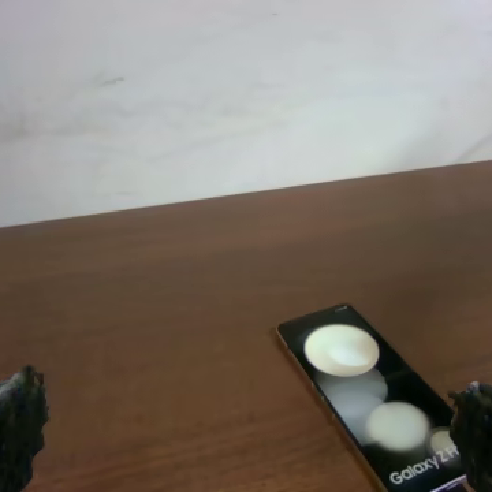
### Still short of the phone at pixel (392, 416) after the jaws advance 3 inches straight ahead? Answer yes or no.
yes

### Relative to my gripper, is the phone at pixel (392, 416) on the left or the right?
right

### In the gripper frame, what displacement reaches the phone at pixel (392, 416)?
right by 3.4 inches, down by 6.0 inches, forward by 5.4 inches

